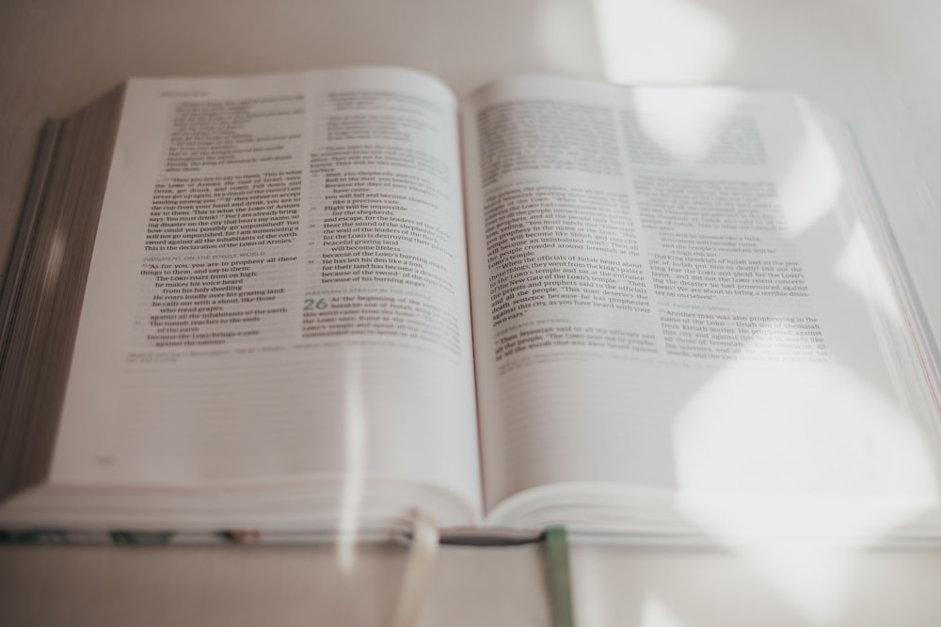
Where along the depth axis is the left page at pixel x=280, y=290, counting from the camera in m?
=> Roughly 0.402 m.
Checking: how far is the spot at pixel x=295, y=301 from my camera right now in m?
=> Close to 0.398 m.
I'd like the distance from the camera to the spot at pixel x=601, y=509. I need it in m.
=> The spot at pixel x=601, y=509 sits about 0.370 m away.
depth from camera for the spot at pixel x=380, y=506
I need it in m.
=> Maybe 0.362 m.
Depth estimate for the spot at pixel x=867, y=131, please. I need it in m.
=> Roughly 0.499 m.
